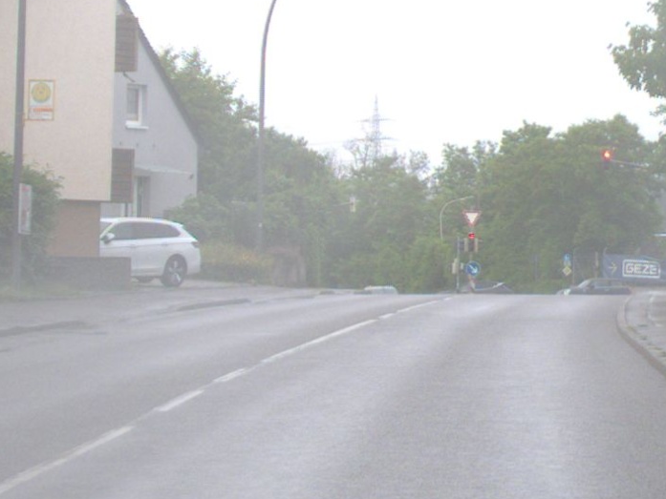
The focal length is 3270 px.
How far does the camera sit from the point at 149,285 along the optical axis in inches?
2509

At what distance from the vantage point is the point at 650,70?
44843mm

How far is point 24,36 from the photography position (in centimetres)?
6382

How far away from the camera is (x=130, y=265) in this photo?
209ft

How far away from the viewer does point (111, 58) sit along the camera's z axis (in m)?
65.7
